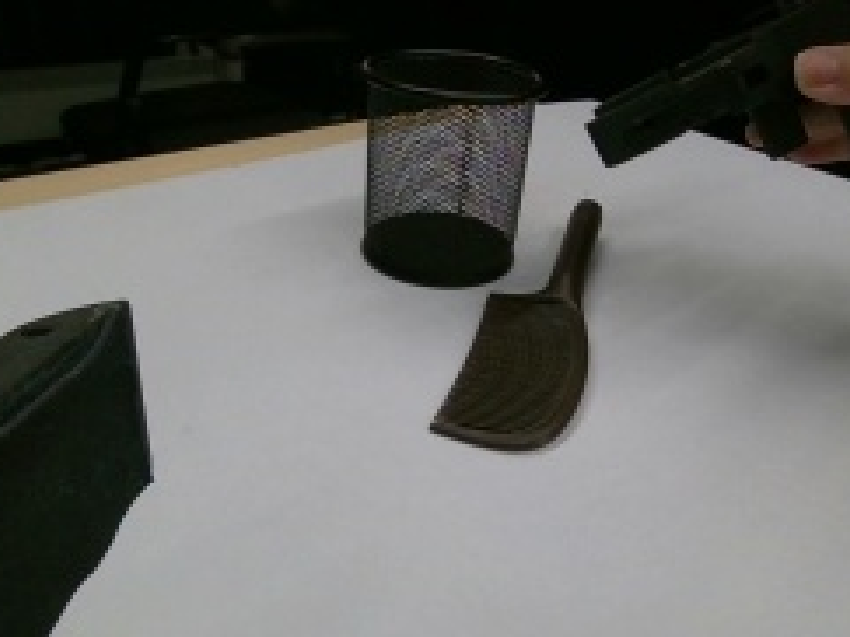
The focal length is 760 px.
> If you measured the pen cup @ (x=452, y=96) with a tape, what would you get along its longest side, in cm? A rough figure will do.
13 cm
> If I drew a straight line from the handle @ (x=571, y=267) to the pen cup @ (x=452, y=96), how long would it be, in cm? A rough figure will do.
11 cm
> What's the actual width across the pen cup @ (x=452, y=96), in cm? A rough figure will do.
8 cm
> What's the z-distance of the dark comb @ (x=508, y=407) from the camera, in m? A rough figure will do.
0.30 m
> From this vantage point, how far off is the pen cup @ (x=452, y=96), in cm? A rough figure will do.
33 cm
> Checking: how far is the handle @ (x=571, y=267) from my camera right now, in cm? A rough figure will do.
39 cm
